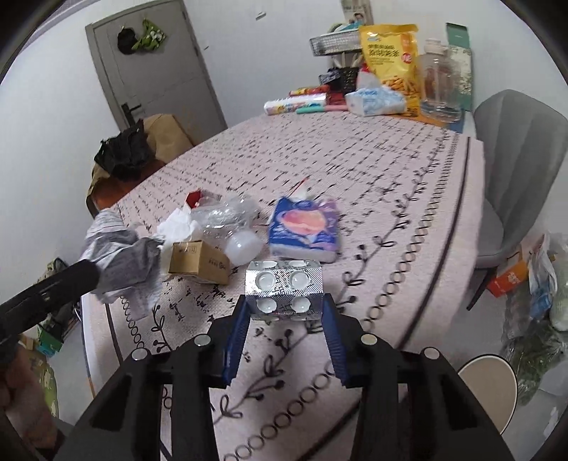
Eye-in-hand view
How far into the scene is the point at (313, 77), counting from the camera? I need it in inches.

36.6 in

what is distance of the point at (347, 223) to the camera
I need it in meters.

0.204 m

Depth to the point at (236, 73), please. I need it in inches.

48.9 in

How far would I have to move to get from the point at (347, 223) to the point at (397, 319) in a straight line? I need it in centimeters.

10.5 cm

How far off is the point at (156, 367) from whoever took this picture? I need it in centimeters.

6.3 cm

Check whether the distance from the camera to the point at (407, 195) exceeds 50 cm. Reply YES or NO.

NO

